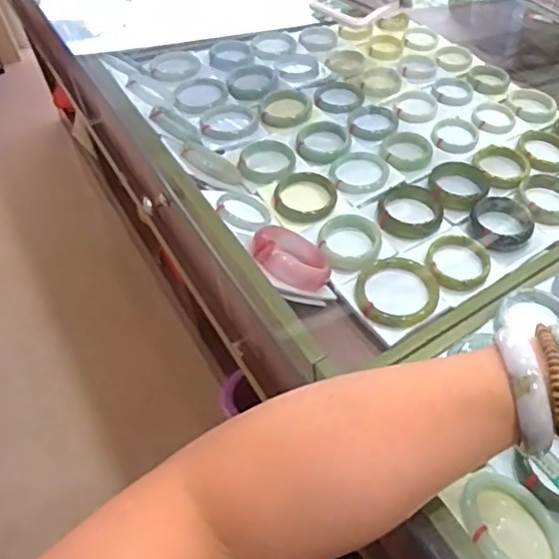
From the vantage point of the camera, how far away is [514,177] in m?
0.618

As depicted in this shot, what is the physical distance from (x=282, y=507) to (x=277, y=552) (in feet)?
0.080

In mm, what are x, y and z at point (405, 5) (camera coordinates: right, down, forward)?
(168, -371, 700)

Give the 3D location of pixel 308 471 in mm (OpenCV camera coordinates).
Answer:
(19, 93, 307)

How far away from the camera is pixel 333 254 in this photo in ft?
1.791

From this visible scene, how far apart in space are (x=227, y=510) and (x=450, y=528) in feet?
0.406

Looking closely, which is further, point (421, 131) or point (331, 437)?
point (421, 131)

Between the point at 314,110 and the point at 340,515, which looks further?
the point at 314,110

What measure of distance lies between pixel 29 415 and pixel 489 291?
50.60 inches

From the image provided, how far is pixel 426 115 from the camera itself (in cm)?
71.3

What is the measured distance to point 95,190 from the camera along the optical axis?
1.895 metres

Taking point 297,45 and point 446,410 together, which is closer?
point 446,410

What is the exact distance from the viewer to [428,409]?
0.299 m

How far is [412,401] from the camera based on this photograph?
30.5 cm

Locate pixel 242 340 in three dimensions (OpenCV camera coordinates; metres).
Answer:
(-0.028, 0.056, 0.609)

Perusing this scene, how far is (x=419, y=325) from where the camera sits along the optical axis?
1.634 ft

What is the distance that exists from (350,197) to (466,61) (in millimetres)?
380

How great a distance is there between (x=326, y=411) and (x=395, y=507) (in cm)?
5.9

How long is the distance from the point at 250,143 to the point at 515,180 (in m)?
0.316

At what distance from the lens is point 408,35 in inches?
34.01

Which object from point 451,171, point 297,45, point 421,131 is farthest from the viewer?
point 297,45

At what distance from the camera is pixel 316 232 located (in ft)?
1.874

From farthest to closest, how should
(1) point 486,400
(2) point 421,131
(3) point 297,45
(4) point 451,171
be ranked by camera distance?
(3) point 297,45, (2) point 421,131, (4) point 451,171, (1) point 486,400
